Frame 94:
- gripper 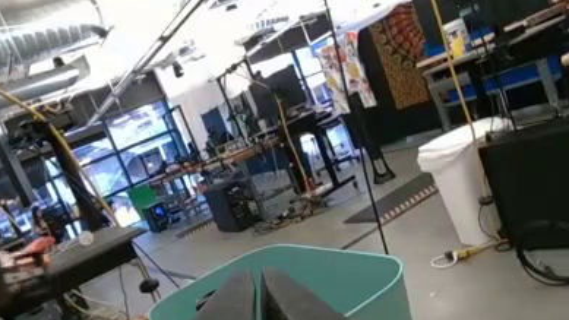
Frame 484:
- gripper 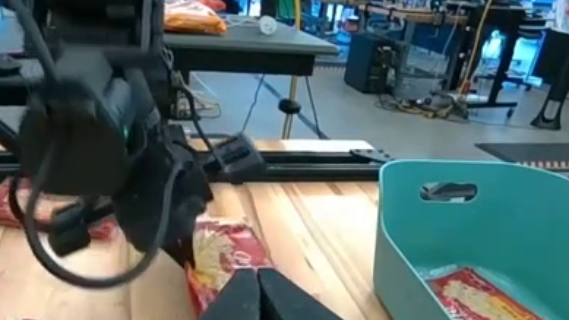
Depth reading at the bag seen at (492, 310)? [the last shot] ~0.44 meters
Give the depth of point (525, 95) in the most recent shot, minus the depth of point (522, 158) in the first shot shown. 2.49 meters
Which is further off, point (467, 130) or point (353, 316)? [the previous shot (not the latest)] point (467, 130)
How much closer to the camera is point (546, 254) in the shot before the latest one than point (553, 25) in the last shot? 2.02 meters
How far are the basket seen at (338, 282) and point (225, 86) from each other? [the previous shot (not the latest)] ~4.94 meters
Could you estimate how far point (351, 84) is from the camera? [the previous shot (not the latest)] ~4.86 meters
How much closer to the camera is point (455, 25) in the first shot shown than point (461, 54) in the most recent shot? 1.62 meters
